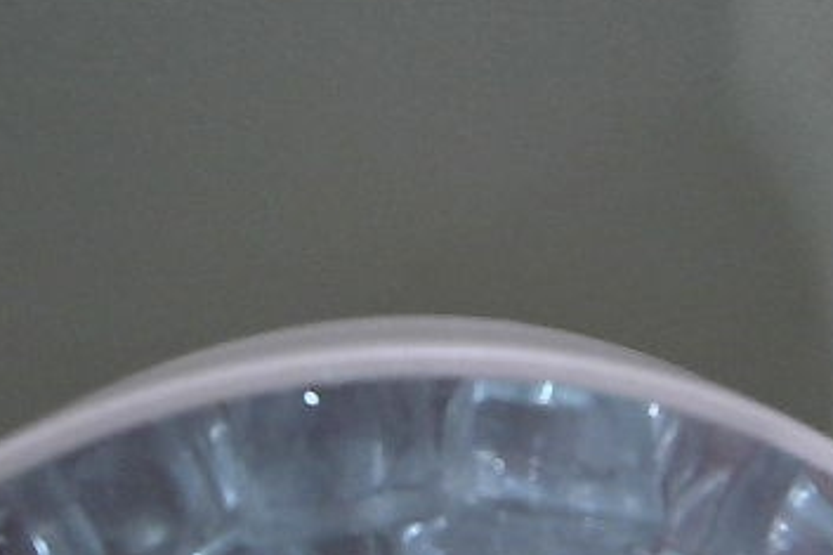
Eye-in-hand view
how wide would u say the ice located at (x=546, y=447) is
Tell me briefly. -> Probably around 0.019m.
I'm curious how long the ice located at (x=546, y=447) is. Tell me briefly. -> Best guess, 0.033m.
